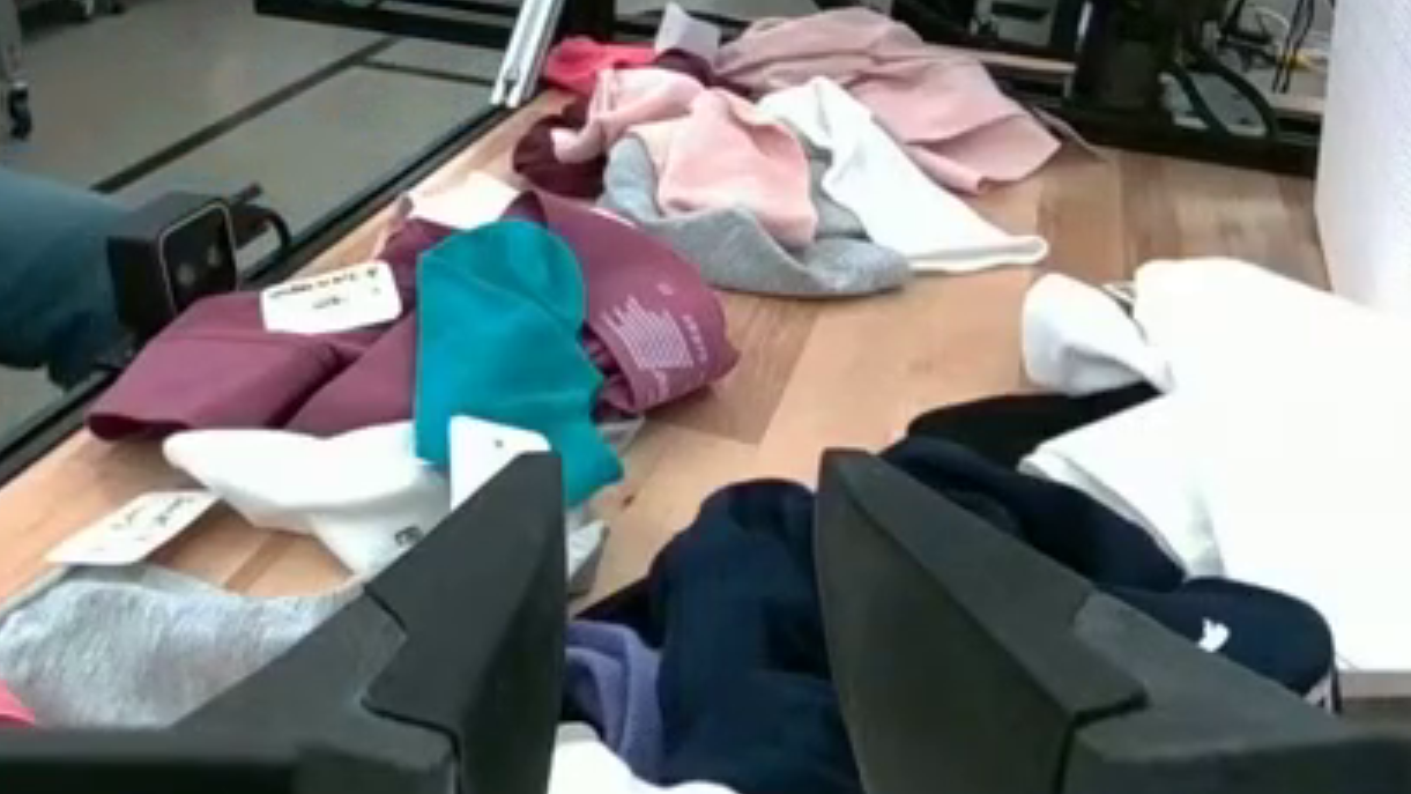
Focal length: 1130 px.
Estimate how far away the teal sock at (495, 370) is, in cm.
39.9
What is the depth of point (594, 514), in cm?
37.2
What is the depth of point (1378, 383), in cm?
33.7
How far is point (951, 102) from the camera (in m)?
0.659
